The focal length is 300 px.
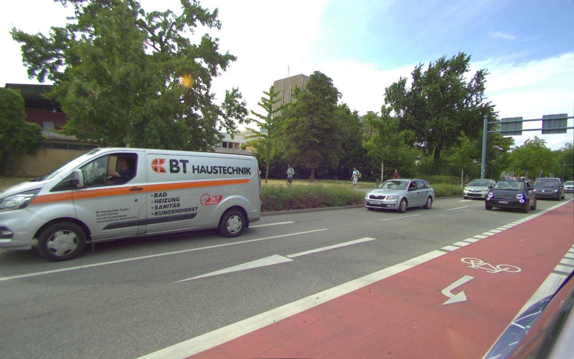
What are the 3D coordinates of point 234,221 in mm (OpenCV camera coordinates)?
(-1156, 1035, 7082)

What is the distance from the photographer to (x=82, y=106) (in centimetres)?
817

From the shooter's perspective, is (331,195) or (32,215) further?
(331,195)

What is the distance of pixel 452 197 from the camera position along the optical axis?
2184 cm

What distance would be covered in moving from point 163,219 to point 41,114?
47159mm

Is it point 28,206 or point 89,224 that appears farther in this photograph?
point 89,224

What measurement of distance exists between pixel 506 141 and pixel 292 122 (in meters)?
45.1

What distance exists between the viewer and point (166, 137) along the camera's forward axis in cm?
1418

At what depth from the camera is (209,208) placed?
6.63 m

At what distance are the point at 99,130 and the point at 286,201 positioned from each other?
919 cm

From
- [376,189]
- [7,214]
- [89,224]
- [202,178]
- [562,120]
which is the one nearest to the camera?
[7,214]

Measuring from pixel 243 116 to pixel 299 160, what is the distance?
32.2 feet

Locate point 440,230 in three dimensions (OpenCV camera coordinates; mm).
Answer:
(4422, 1481, 8346)

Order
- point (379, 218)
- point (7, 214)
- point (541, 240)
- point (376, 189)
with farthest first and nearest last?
point (376, 189) → point (379, 218) → point (541, 240) → point (7, 214)

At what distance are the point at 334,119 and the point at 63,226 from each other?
25946 mm

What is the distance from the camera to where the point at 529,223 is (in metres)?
10.1

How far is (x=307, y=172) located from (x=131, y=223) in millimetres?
34570

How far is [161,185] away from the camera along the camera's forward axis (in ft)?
19.5

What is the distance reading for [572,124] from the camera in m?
26.8

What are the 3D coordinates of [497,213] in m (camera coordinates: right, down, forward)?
(9.13, 1.55, 12.62)

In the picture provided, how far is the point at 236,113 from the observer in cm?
2174

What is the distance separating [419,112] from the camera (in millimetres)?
46703

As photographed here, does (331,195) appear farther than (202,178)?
Yes
